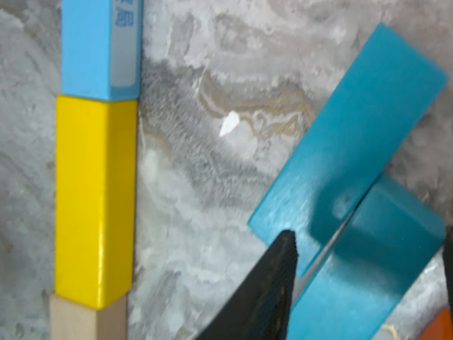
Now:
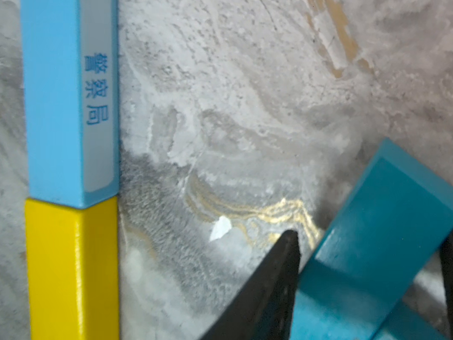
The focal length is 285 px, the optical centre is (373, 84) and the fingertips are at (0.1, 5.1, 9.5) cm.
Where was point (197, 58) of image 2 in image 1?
out of view
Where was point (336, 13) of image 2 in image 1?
out of view
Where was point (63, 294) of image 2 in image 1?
[87, 187]
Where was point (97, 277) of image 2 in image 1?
[118, 170]
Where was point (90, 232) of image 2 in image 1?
[114, 125]
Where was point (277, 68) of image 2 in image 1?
out of view
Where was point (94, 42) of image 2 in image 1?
out of view
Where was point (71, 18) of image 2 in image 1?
out of view
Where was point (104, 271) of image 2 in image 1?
[124, 165]
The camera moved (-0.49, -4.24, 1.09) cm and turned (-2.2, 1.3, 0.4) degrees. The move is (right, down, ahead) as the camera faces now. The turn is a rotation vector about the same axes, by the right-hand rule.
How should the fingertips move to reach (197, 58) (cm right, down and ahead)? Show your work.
Match in image 1: out of view, so can't triangulate
Estimated depth: about 11.1 cm
Right of the camera = (x - centre x) * depth / focal length = (197 - 373) * 11.1 / 285 = -6.9 cm
Down from the camera = (y - centre y) * depth / focal length = (58 - 84) * 11.1 / 285 = -1.0 cm
From the fingertips = (right, down, depth) - fingertips = (-6.9, -1.0, 11.1) - (0.1, 5.1, 9.5) = (-7.0, -6.1, 1.6) cm
If I closed now, would that point be between the fingertips? no
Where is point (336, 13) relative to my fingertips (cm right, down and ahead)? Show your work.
Match in image 1: out of view, so can't triangulate
Estimated depth: about 9.8 cm
Right of the camera: about -1.3 cm
Down from the camera: about -2.3 cm
From the fingertips = (right, down, depth) - fingertips = (-1.3, -2.3, 9.8) - (0.1, 5.1, 9.5) = (-1.4, -7.4, 0.3) cm
If I closed now, would that point be between the fingertips? no
